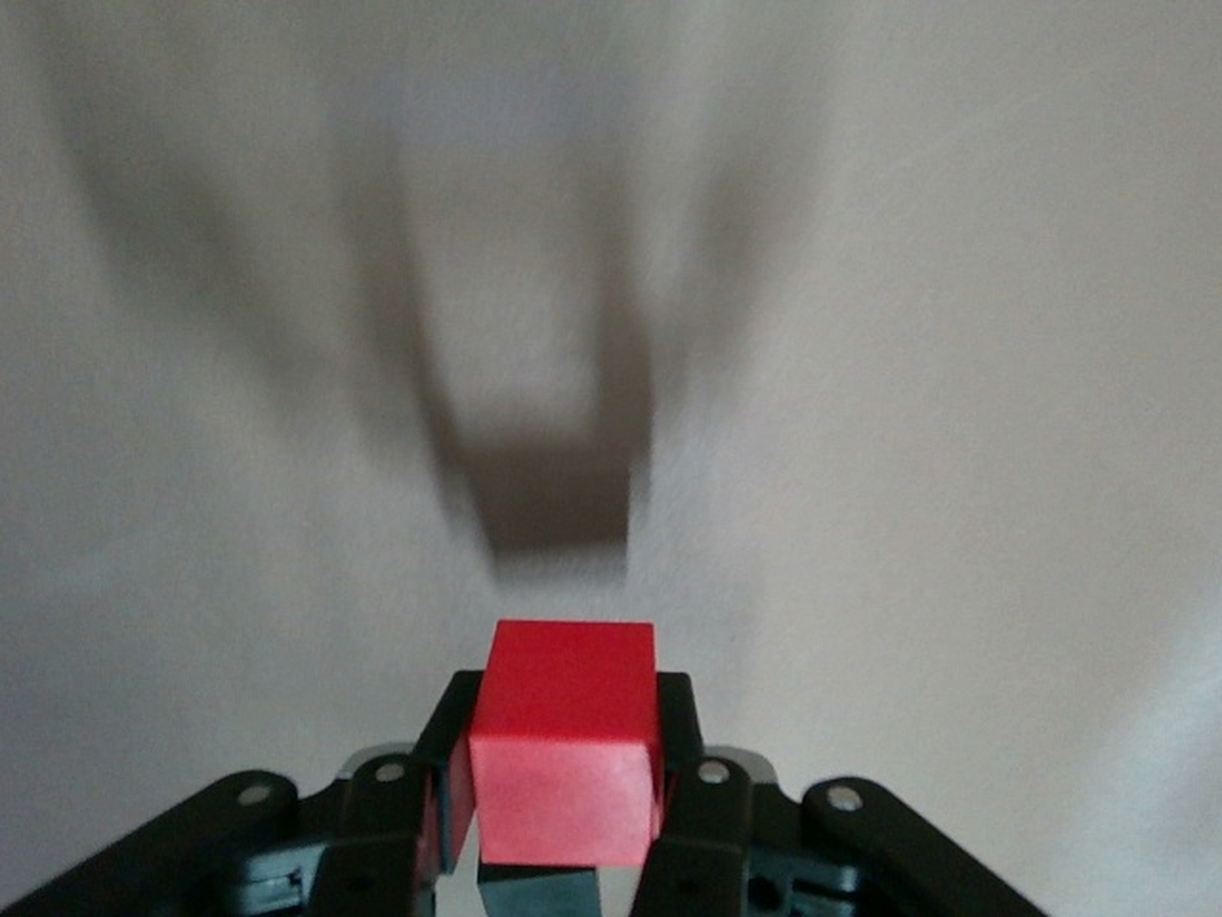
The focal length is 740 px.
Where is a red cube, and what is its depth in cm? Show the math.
Pixel: (566, 744)
Endpoints: (566, 623), (566, 864)
Apparent size = 864 - 623 = 241 px
Physical size ≈ 4.6 cm
Depth = focal length * physical size / apparent size = 740 * 4.6 / 241 = 14.1 cm
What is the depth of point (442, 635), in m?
0.209
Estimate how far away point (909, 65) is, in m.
0.138
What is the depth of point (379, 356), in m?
0.163
